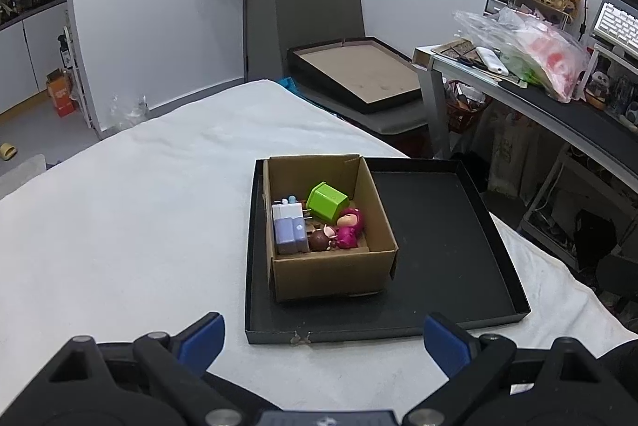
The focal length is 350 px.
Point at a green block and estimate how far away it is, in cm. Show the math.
Location: (327, 201)
Edges: (310, 193), (340, 212)
Span in pixels = √((340 − 310)² + (212 − 193)²) = 36 px
Physical span ≈ 5.3 cm
Depth = focal length × physical span / span in pixels = 350 × 5.3 / 36 = 51.5 cm
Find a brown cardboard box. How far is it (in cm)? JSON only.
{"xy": [334, 271], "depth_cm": 39.2}
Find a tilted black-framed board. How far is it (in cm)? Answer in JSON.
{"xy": [357, 73], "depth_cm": 94.0}
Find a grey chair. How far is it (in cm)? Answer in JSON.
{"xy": [329, 17], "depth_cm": 97.3}
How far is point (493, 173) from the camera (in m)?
0.850
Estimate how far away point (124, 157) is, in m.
0.629
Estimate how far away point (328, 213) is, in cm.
49.3
